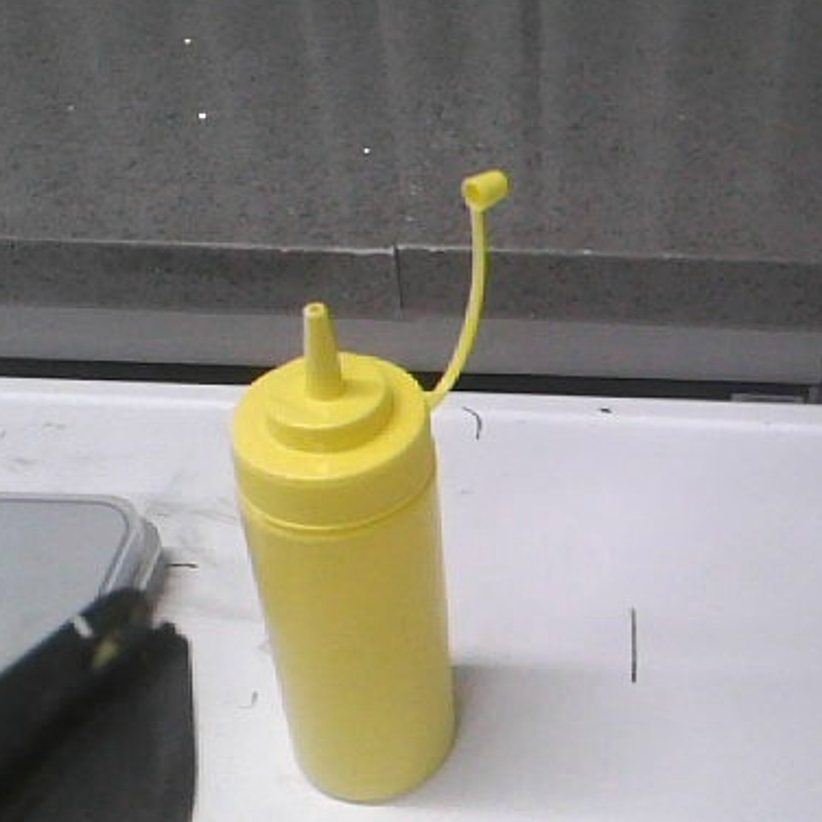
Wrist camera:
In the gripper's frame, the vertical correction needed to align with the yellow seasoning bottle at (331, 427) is 2.1 in down.
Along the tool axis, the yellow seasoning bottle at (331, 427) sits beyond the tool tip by 7.1 in.
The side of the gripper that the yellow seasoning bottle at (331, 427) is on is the left.
